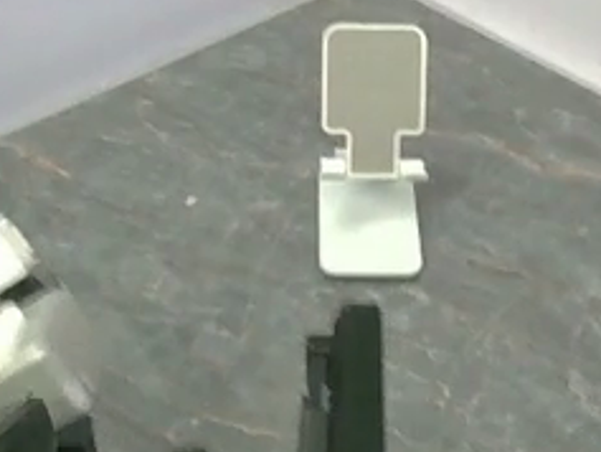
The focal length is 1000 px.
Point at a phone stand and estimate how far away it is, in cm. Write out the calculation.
Location: (374, 82)
Edge pixels: (368, 278), (375, 27)
Size in the image = √((375 − 368)² + (278 − 27)²) = 251 px
Actual size ≈ 15.7 cm
Distance from the camera = focal length × actual size / size in the image = 1000 × 15.7 / 251 = 62.5 cm
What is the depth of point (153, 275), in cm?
63.1
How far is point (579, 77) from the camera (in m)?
0.817
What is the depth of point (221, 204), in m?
0.683
